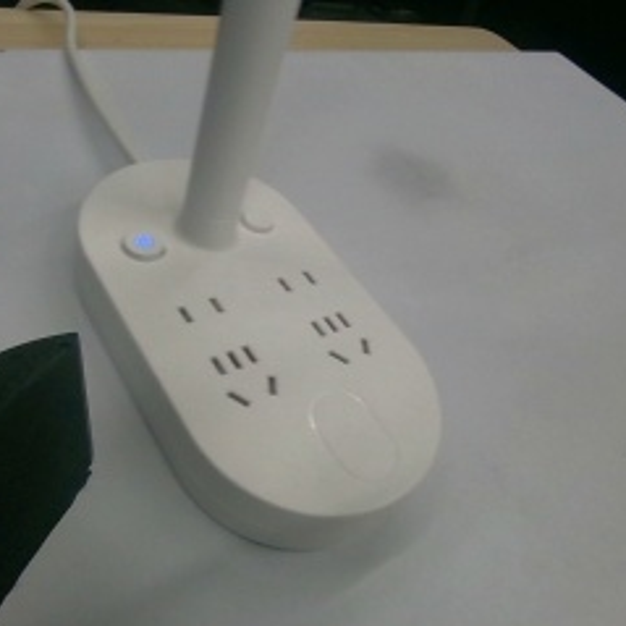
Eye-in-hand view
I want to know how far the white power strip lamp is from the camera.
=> 19 cm
